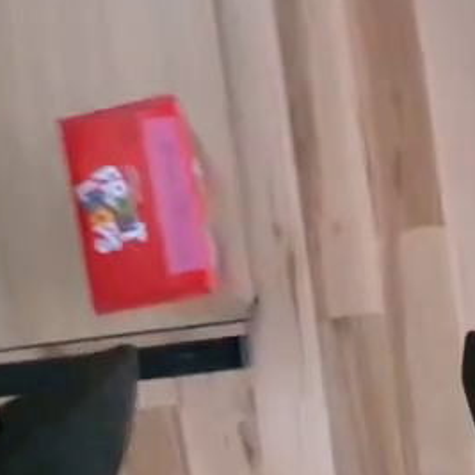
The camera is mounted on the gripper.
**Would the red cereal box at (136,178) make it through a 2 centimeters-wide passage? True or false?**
false

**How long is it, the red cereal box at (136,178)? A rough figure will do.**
~7 centimeters

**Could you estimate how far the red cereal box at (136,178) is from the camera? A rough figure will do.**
~20 centimeters

